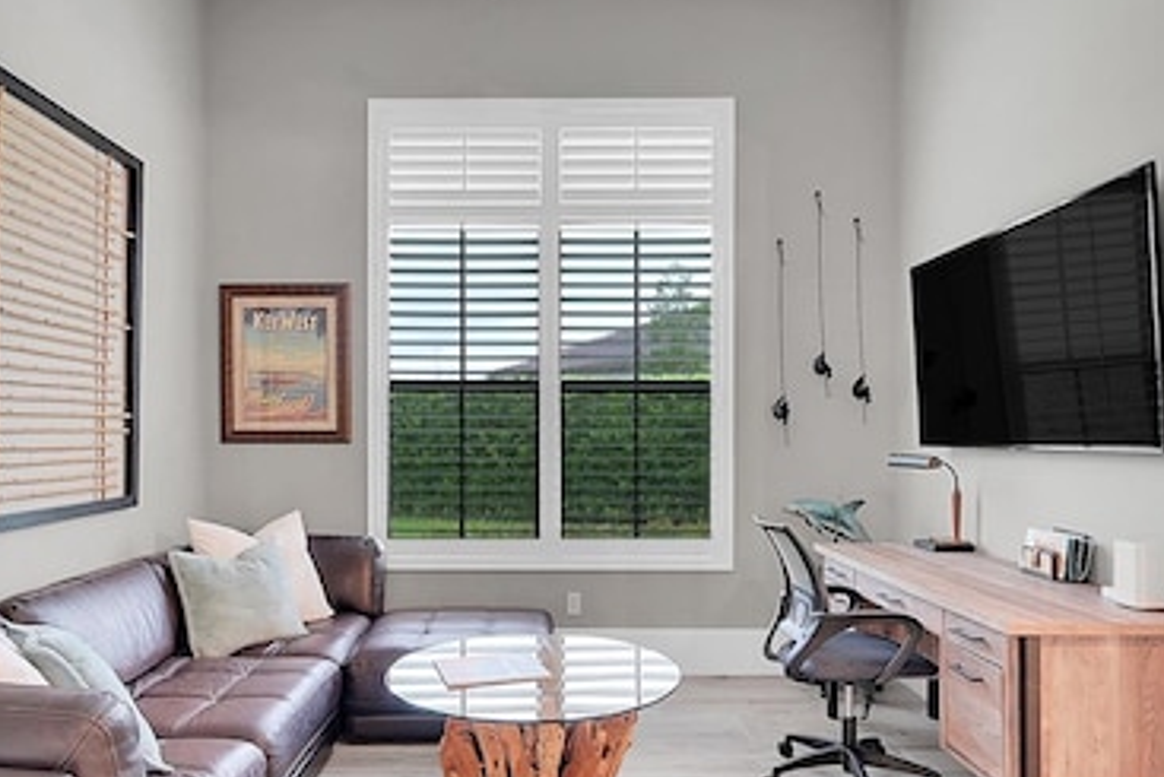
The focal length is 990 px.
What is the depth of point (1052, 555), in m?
3.153
